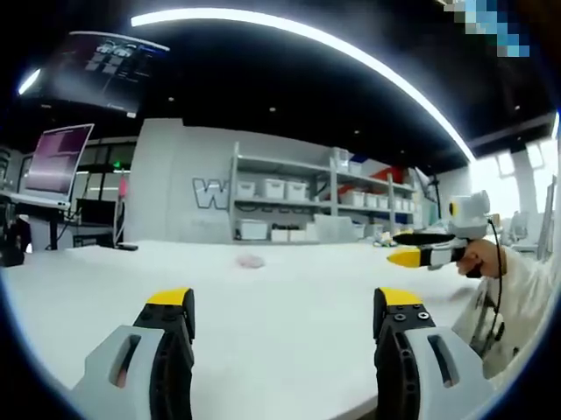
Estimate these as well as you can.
[INFO] distance from the surface at (437, 213) to the surface at (133, 207): 390 centimeters
[INFO] the surface at (256, 135) depth value: 324 centimeters
[INFO] the surface at (291, 216) to the surface at (181, 121) dist: 258 centimeters
[INFO] further back: the surface at (281, 143) or the surface at (133, 207): the surface at (281, 143)
[INFO] estimated depth of the surface at (410, 197): 419 centimeters
[INFO] lens-to-surface at (291, 216) distance: 325 centimeters
